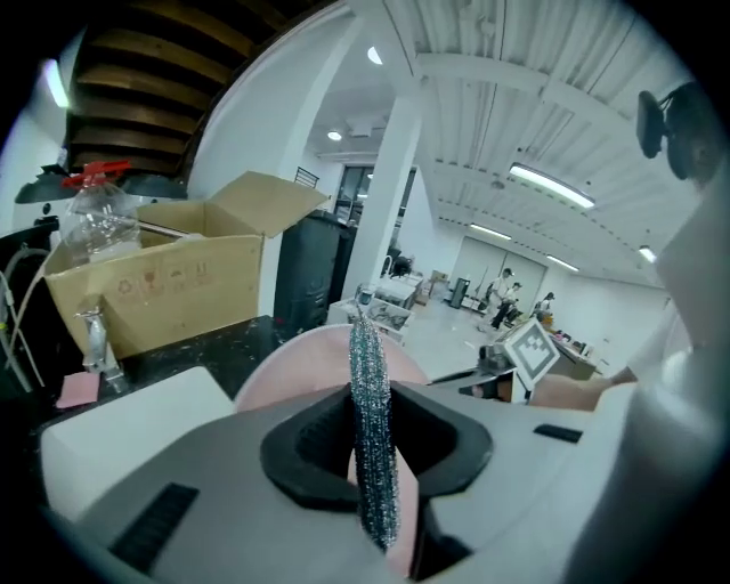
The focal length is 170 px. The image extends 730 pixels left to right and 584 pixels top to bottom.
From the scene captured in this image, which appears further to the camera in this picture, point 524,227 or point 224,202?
point 524,227

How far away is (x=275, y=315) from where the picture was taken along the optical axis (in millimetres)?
1028

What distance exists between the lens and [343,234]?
156.2 cm

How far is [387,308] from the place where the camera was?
130.8 centimetres

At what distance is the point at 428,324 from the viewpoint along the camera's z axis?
3296 millimetres

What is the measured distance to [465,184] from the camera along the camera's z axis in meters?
2.68

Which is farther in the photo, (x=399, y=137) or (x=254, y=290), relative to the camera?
(x=399, y=137)

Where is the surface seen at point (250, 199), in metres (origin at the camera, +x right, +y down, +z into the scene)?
(-0.461, -0.373, 0.540)

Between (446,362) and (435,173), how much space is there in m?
3.22

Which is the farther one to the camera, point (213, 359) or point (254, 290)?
point (254, 290)

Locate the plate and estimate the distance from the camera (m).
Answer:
(298, 371), 0.119 m

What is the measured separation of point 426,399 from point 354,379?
3.9 centimetres

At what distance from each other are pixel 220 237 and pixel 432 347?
2.71 metres

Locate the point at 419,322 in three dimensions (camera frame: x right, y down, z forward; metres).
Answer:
(0.986, 0.545, 3.268)

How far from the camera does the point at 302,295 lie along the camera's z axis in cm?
110.3

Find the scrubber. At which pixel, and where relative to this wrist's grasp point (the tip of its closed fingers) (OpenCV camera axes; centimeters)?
[372,439], offset (-0.6, 2.4, -3.5)

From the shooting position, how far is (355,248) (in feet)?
4.78

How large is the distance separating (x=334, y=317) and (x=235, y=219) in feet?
2.35

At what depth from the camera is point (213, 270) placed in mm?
345
